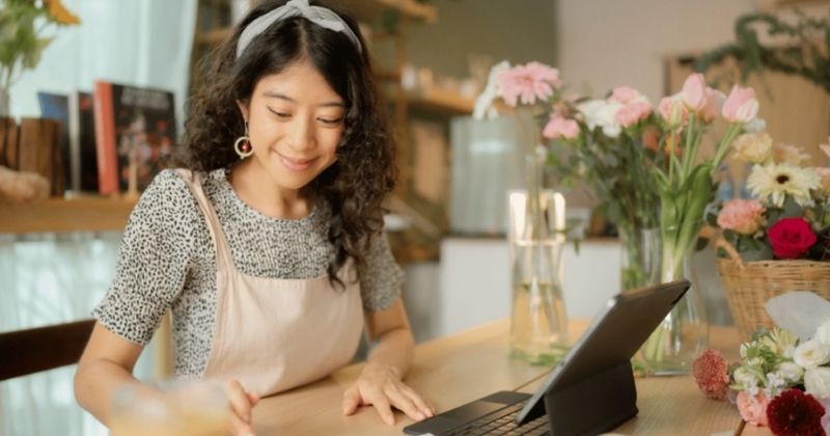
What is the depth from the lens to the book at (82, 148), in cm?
176.7
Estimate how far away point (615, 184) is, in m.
1.34
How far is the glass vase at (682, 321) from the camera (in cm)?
125.6
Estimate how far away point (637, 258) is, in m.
1.36
